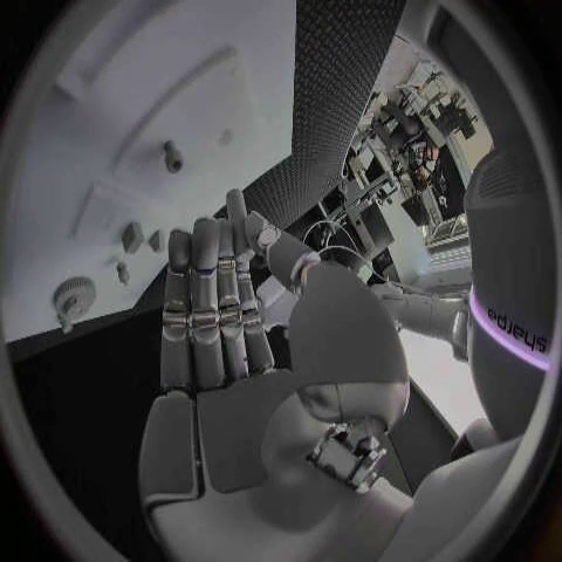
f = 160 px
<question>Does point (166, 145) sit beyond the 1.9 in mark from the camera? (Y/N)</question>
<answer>Y</answer>
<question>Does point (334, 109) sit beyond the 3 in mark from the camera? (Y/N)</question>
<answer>Y</answer>
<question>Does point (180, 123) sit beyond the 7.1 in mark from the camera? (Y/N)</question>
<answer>N</answer>
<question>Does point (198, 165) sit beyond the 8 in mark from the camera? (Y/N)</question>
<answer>N</answer>
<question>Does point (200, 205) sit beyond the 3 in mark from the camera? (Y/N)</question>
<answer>Y</answer>
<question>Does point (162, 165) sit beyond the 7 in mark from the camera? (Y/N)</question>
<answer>N</answer>
